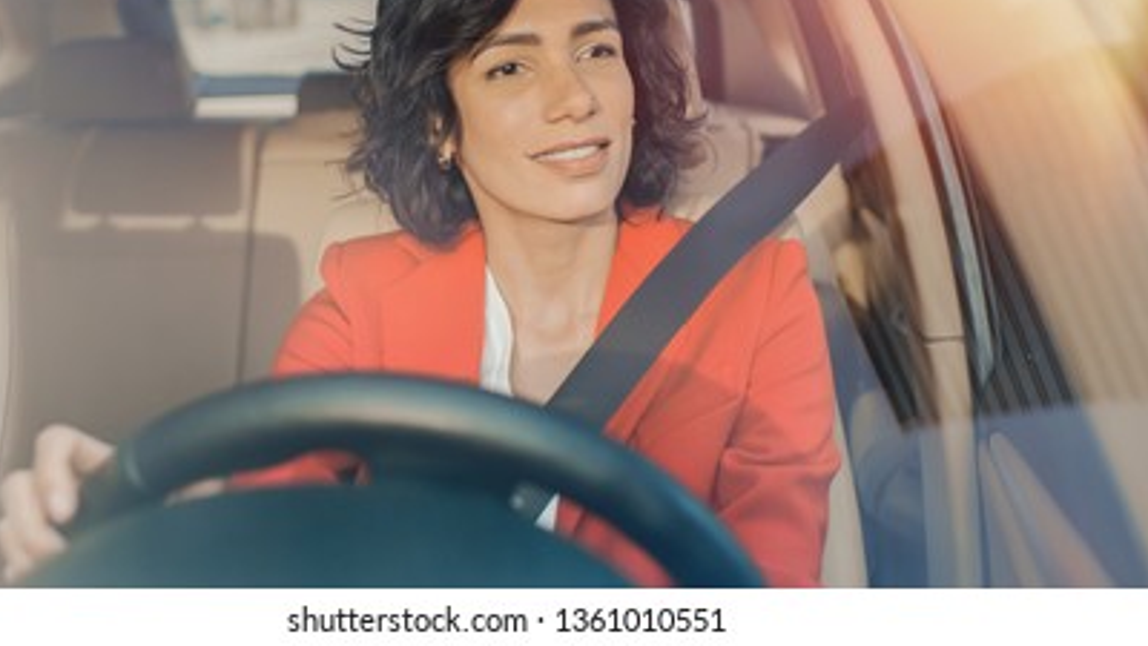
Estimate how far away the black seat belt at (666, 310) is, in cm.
149.7
